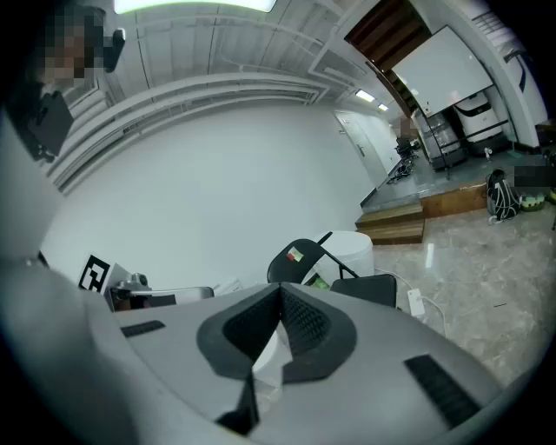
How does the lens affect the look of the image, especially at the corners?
The wide-angle lens bends straight lines and leaves the corners dark.
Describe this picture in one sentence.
A tilted wide-angle view from a gripper shows a large indoor room with white walls, a black folding chair, wooden steps up to a raised floor, and a whiteboard in the background.
I'd like the distance from the camera to the spot at <177, 242>. [feet]
3.4 ft.
What distance separates the spot at <305, 154> from the camera, in feet?
6.1 ft.
What's the range from the camera to the chair at pixel <368, 288>, in feet?
1.9 ft.
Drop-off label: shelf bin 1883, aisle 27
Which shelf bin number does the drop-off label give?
The label gives shelf bin 1883.
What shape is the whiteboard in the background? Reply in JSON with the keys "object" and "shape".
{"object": "whiteboard", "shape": "rectangular"}
